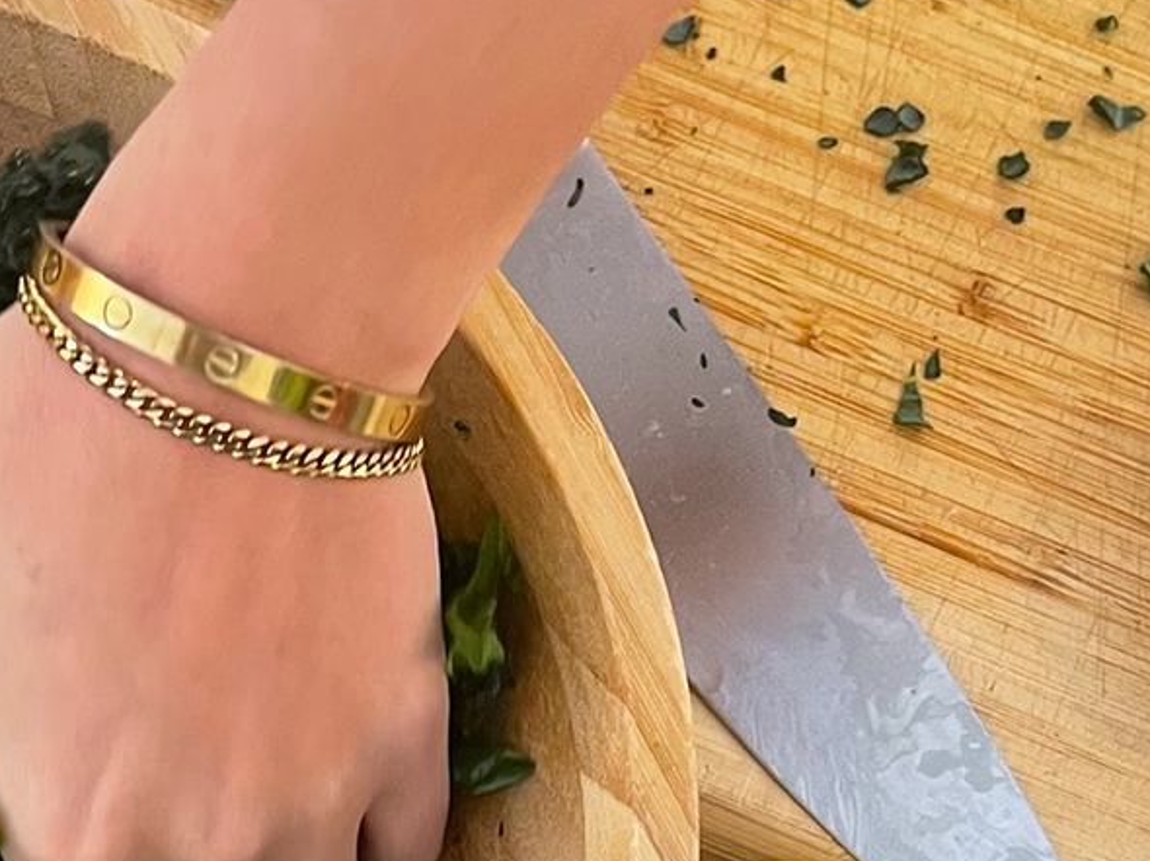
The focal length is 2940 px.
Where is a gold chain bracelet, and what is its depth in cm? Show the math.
Pixel: (213, 427)
Edges: (18, 299), (416, 470)
Span in the image = sqrt((416 - 18)**2 + (470 - 299)**2) = 433 px
True span ~ 5.2 cm
Distance from the camera = focal length * true span / span in the image = 2940 * 5.2 / 433 = 35.3 cm
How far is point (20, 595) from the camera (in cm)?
36.0
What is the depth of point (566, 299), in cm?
47.1
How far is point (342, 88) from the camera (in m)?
0.336
